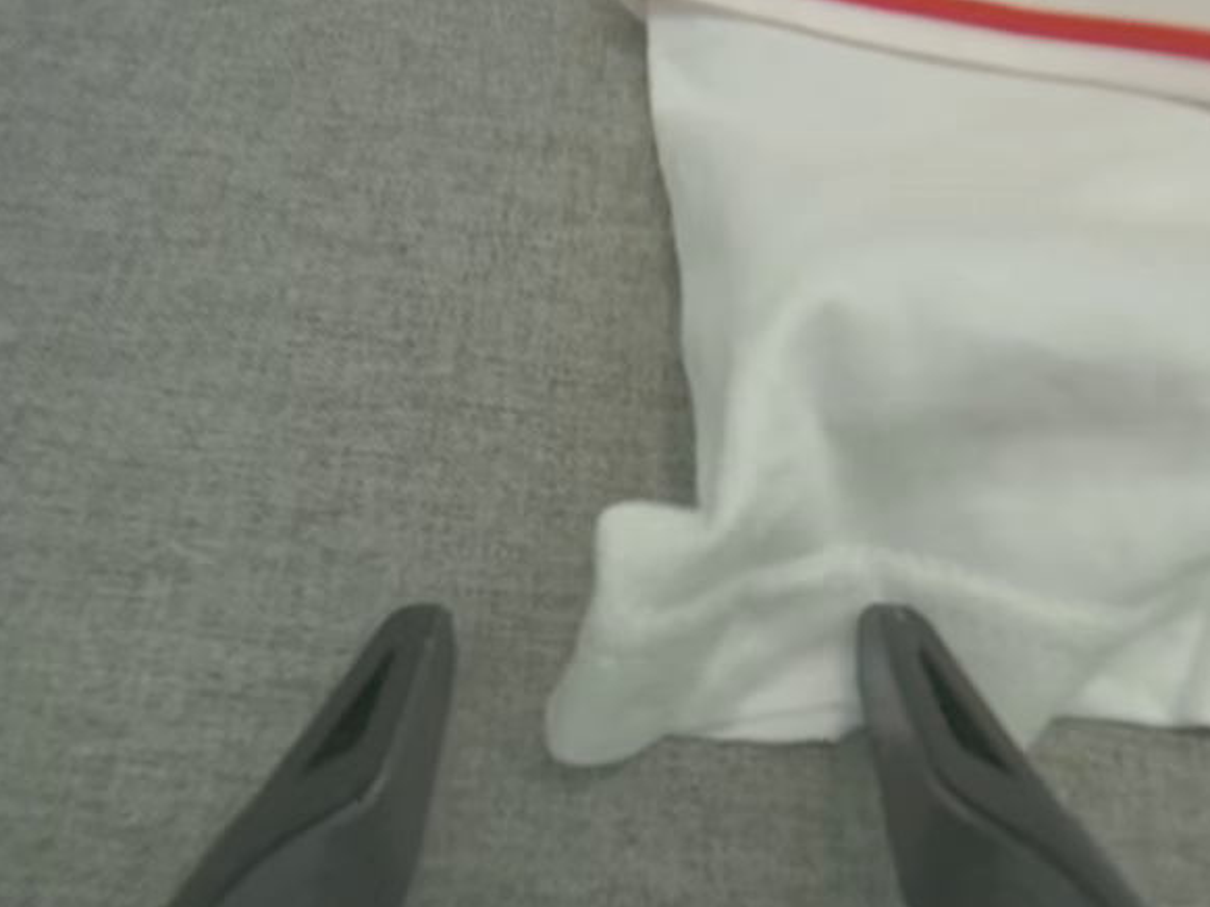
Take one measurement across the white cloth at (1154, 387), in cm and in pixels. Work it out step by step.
Real size ≈ 6.8 cm
Endpoints: (1107, 719), (1194, 107)
Apparent size = √((1194 − 1107)² + (719 − 107)²) = 618 px
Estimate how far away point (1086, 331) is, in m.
0.095
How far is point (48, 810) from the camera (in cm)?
9.5
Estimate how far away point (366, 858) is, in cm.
7.9
